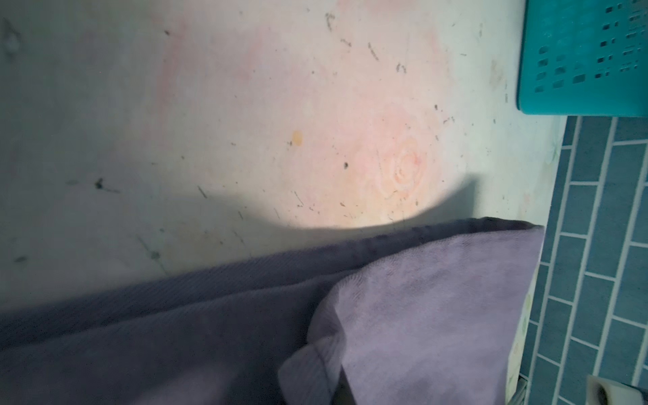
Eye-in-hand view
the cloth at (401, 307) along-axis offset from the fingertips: 32 mm.
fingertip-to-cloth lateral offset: 48 mm to the right.
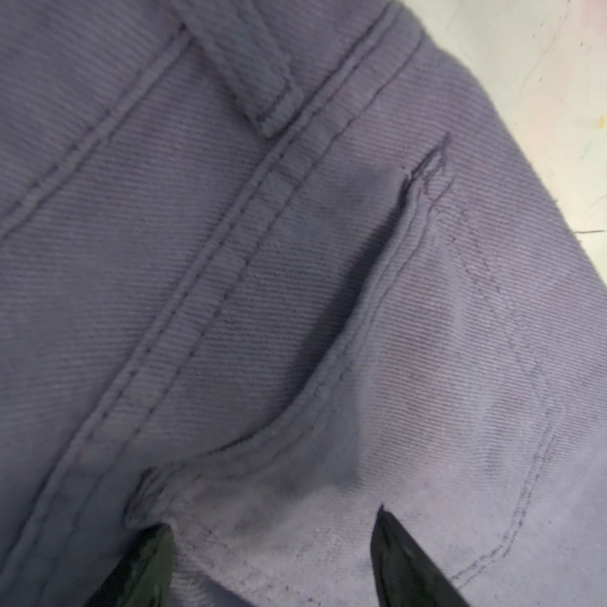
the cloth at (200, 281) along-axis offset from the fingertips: 14 mm.
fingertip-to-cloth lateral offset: 18 mm to the left.
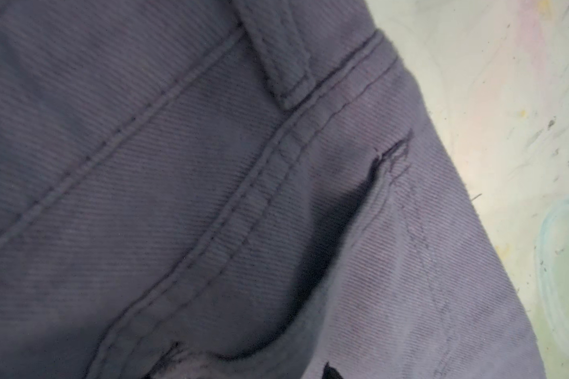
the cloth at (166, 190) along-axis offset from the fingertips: 10 mm.
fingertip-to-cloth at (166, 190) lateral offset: 23 mm to the left.
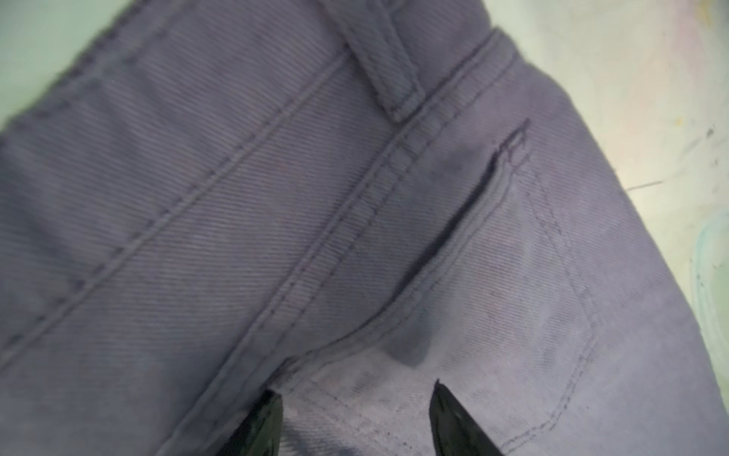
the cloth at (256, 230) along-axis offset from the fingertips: 10 mm.
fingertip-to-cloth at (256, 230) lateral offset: 32 mm to the left.
